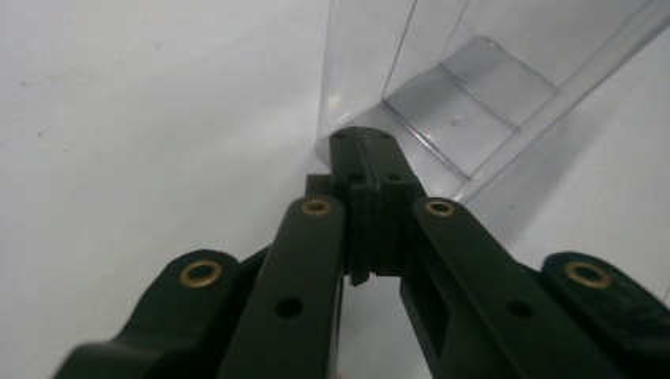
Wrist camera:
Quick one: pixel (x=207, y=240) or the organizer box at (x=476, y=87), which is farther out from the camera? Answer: the organizer box at (x=476, y=87)
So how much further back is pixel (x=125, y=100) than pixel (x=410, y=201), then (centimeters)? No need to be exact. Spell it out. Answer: six centimetres
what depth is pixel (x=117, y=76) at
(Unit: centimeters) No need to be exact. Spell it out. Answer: fifteen centimetres
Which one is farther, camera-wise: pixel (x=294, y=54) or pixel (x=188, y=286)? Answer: pixel (x=294, y=54)
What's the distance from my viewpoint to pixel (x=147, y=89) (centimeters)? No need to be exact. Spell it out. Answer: fifteen centimetres
